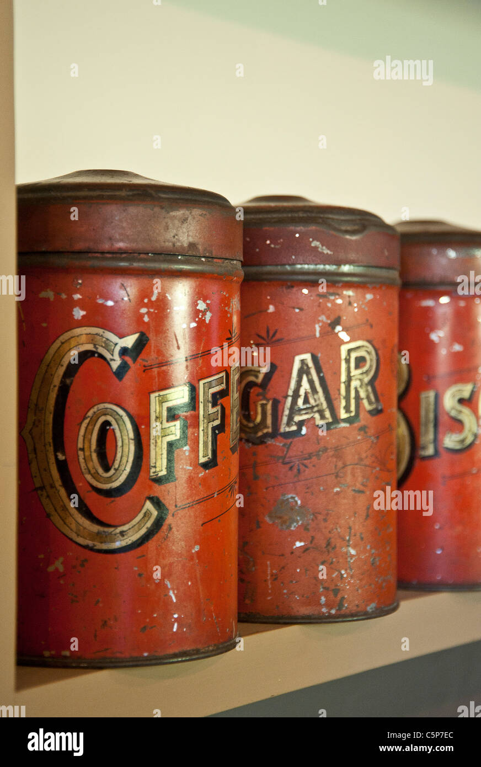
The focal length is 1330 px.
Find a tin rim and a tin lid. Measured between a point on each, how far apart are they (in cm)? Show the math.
Tin rim: pixel (134, 263), depth: about 56.9 cm
Tin lid: pixel (125, 216), depth: about 56.9 cm
Difference in the image plane: about 2.0 cm
Depth difference = 56.9 - 56.9 = 0.0 cm
Straight-line distance = sqrt(difference in the image plane^2 + depth difference^2) = sqrt(2.0^2 + 0.0^2) = 2.0 cm
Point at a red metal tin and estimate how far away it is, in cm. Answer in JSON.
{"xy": [125, 420], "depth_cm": 56.9}
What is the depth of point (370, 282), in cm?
66.4
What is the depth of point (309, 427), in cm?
65.4
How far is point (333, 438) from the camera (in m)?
0.657
